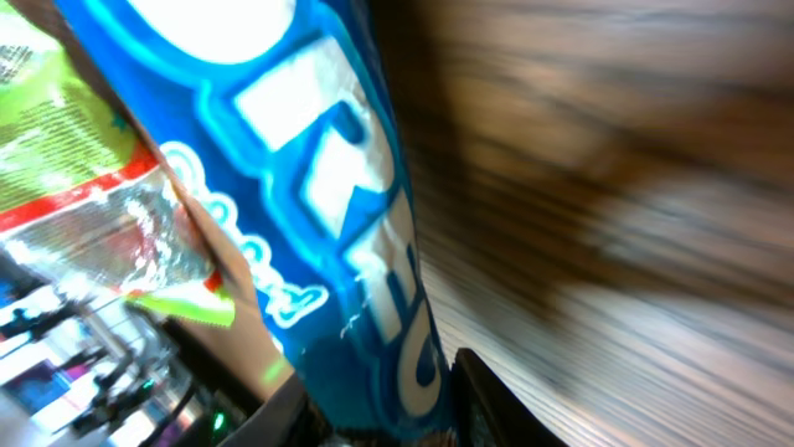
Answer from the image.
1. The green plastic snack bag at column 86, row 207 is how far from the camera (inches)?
7.8 inches
